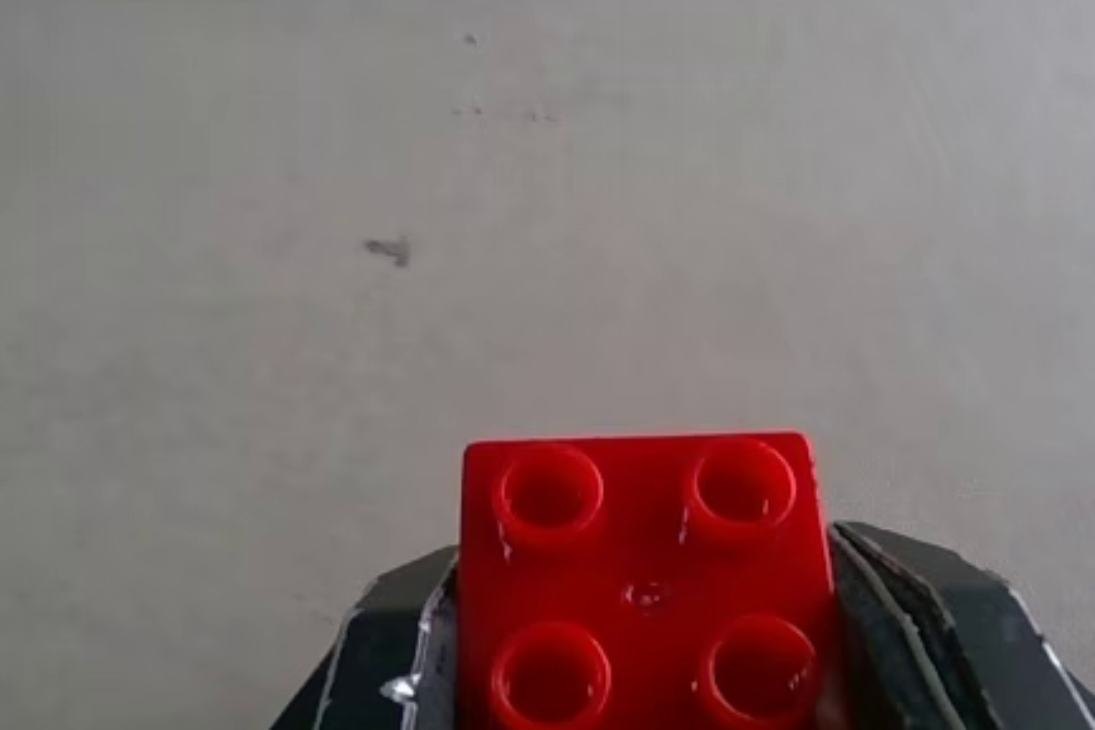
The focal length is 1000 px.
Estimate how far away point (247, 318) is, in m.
0.164
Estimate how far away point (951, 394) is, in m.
0.149
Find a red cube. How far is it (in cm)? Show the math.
Pixel: (650, 599)
Edges: (461, 651), (841, 641)
Size in pixels = sqrt((841 - 461)^2 + (651 - 641)^2) = 380 px
True size: about 3.0 cm
Depth = focal length * true size / size in pixels = 1000 * 3.0 / 380 = 7.9 cm
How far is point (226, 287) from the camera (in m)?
0.167
